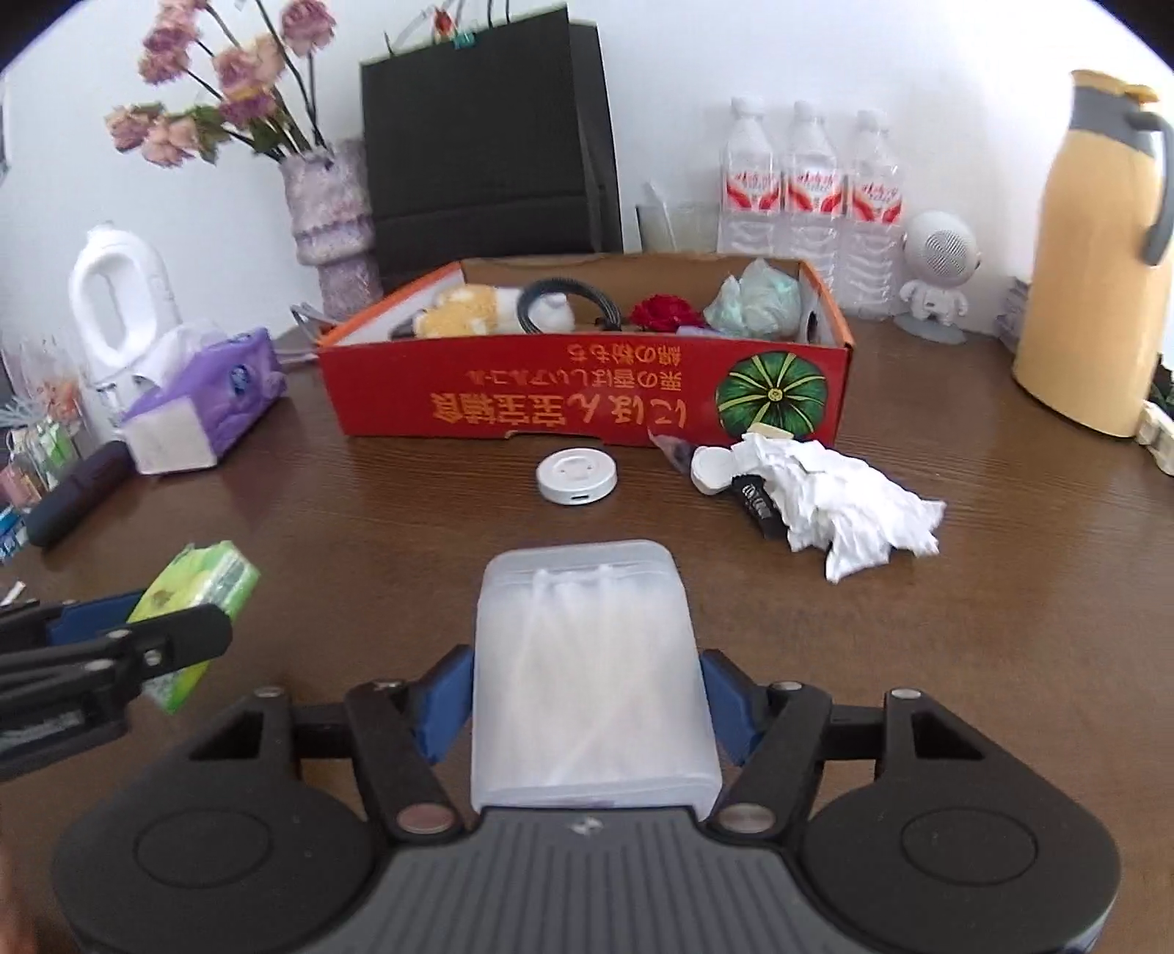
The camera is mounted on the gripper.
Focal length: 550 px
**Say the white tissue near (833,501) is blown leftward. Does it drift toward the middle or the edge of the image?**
the middle

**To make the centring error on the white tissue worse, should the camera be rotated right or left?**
left

